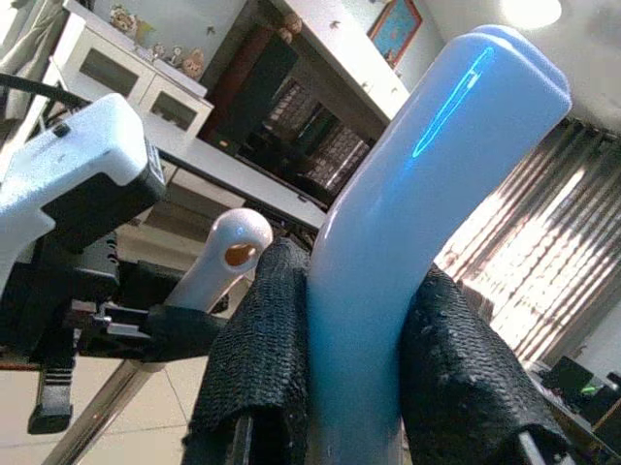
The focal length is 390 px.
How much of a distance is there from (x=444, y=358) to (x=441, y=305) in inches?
0.40

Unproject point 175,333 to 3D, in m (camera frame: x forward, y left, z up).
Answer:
(0.173, 0.060, -0.047)

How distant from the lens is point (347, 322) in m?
0.068

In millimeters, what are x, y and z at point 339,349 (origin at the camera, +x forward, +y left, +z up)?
(69, -5, -21)

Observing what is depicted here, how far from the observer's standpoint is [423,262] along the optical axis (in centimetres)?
6.9

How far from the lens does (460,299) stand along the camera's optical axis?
0.231 feet

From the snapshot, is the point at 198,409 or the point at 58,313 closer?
the point at 198,409

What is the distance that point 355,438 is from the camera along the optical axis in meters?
0.070

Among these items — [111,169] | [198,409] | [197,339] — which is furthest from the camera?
[197,339]

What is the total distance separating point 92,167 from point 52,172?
0.012 m

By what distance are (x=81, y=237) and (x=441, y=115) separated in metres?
0.115

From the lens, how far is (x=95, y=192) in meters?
0.115

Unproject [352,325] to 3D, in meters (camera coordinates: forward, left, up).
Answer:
(0.068, -0.007, -0.017)

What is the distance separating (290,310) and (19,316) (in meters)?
0.117

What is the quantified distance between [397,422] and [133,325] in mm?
132

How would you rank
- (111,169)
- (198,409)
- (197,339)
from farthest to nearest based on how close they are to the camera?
(197,339)
(111,169)
(198,409)

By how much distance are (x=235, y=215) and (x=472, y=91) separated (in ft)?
0.405

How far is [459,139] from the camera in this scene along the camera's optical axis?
2.62 inches

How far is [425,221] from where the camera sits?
2.66 inches

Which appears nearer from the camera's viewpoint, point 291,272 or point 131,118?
point 291,272

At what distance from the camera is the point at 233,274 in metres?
0.180

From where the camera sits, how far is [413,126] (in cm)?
7.0

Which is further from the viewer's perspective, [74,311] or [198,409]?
[74,311]
